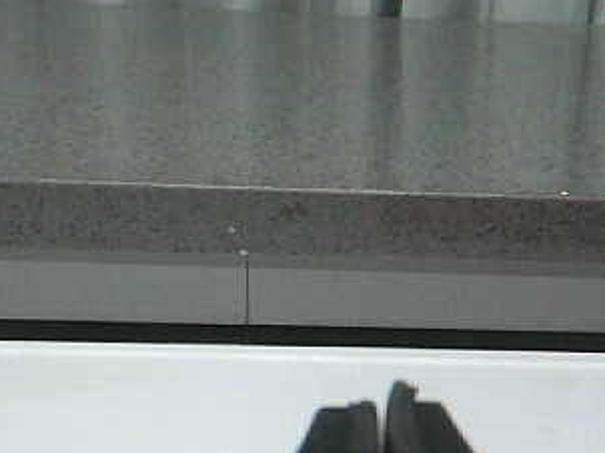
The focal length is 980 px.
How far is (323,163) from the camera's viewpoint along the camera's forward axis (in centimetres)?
58.1

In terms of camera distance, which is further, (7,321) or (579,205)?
(7,321)

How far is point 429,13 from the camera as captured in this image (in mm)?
1035

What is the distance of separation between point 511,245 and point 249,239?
0.483ft

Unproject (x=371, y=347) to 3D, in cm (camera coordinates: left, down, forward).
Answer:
(-4.0, 7.1, 57.2)

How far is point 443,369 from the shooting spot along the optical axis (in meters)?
0.547

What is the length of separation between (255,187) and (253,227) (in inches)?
0.90

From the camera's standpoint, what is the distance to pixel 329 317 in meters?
0.580

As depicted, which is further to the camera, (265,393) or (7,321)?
(7,321)

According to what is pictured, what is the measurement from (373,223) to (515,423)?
0.436ft

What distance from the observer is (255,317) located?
22.91 inches

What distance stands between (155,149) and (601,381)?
0.966 feet

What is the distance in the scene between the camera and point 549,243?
54.2cm

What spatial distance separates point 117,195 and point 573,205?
25.0cm

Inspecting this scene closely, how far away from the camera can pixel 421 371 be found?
547 mm

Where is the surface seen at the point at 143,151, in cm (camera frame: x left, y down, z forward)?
(9.5, -4.5, 60.1)

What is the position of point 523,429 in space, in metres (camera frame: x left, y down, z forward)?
(-0.112, 0.103, 0.491)

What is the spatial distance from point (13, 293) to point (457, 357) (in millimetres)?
258

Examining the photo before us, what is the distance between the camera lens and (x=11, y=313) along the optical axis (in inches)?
23.06

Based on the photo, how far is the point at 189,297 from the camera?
577 millimetres
